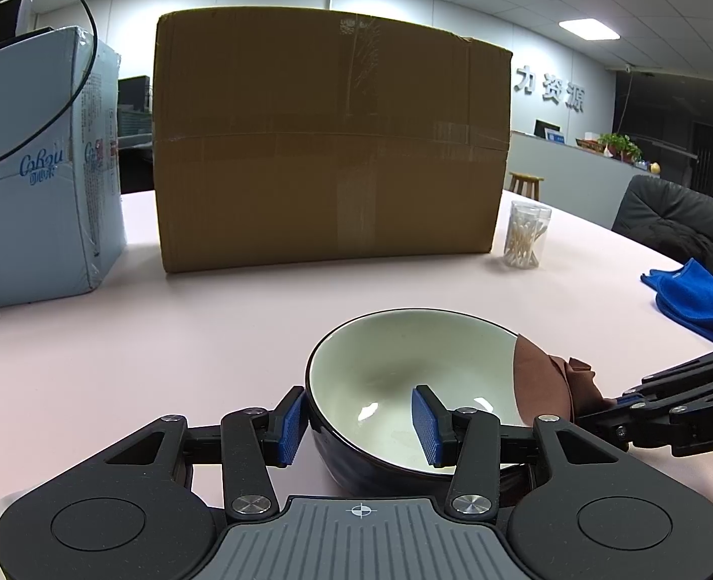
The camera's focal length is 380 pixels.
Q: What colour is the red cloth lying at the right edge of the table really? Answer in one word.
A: Blue
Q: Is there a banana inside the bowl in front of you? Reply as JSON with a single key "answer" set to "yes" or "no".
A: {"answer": "no"}
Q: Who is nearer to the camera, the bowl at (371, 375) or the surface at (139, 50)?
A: bowl at (371, 375)
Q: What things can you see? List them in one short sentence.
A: I can see a bowl, a brown cloth, a cardboard box, a light blue box, a clear cup of cotton swabs, a blue cloth, a dark chair and some plants.
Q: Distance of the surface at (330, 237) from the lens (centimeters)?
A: 41
